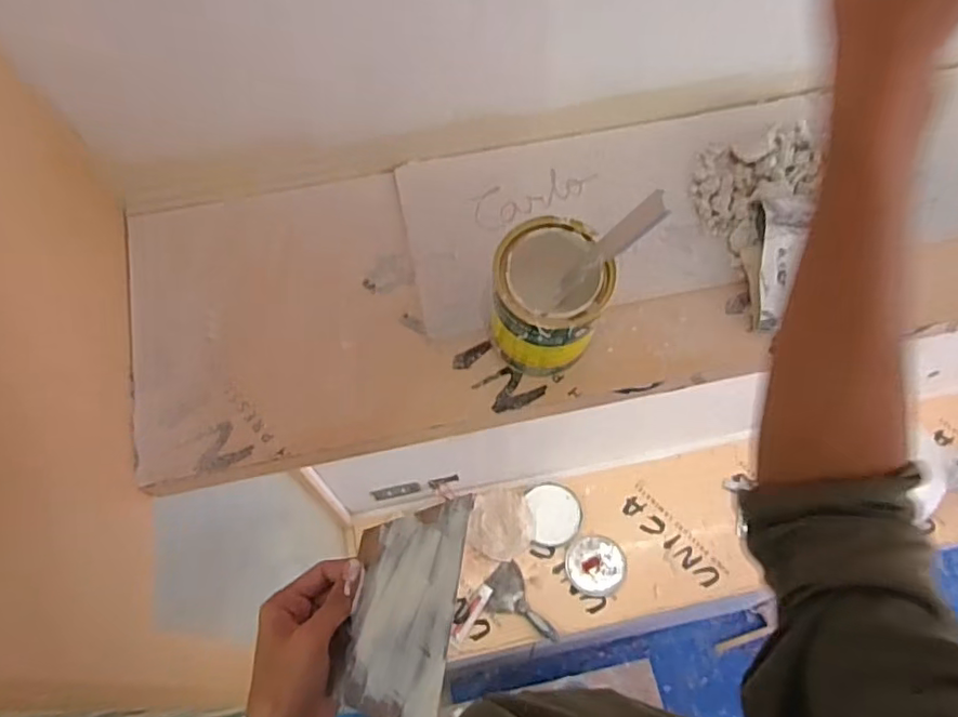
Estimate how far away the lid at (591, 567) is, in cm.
161.0
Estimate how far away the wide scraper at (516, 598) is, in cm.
158.0
